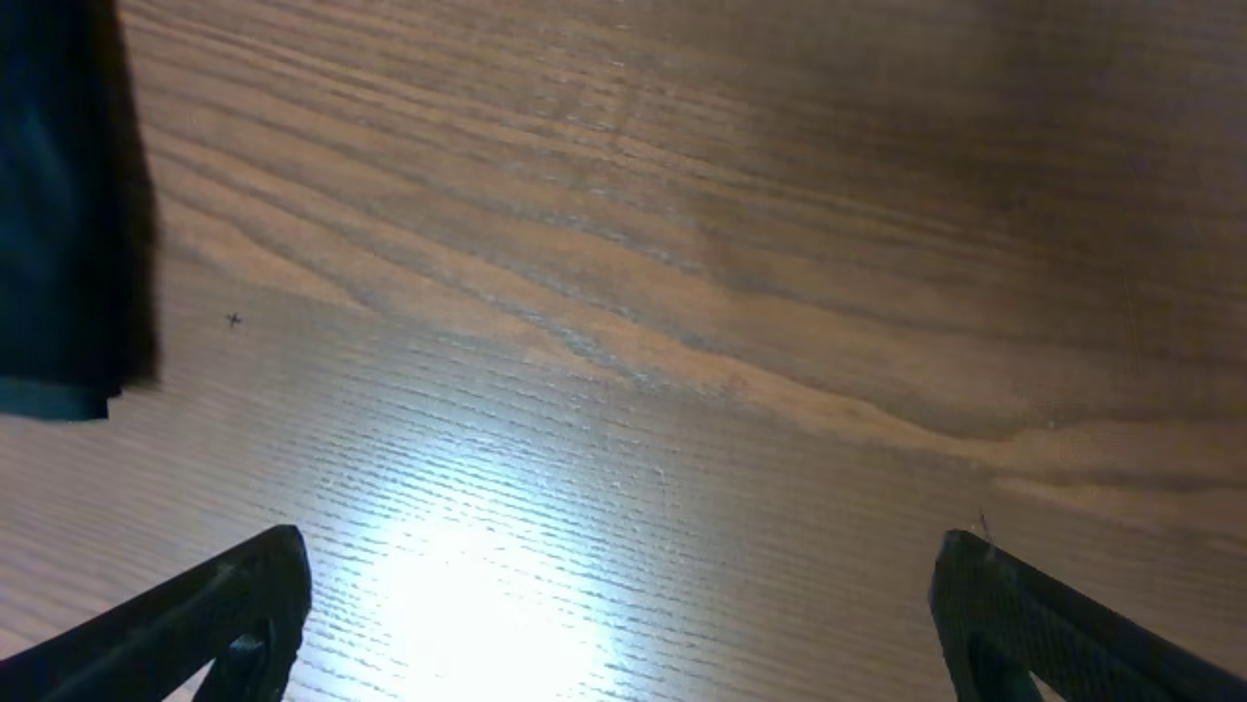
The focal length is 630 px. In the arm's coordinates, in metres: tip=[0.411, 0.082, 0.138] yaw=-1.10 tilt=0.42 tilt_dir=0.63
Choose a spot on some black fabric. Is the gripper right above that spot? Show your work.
Black fabric: pixel (67, 272)
Going straight down, the gripper lands at: (647, 434)
Offset right in the image ≈ -0.229 m
Offset up in the image ≈ 0.062 m
Image right, in the arm's axes = (cos(yaw), sin(yaw)) = (cos(-1.10), sin(-1.10)) = (0.454, -0.891)
Image up, in the arm's axes = (-sin(yaw), cos(yaw)) = (0.891, 0.454)
Move = offset right × image right + offset up × image up = -0.229 × (0.454, -0.891) + 0.062 × (0.891, 0.454) = (-0.049, 0.232) m
Goal = tip + move = (0.411, 0.082) + (-0.049, 0.232) = (0.362, 0.314) m
Distance to move = √((-0.049)² + 0.232²) = 0.237 m
Lined up (within 0.02 m)? 0.237 ≥ 0.02, so no
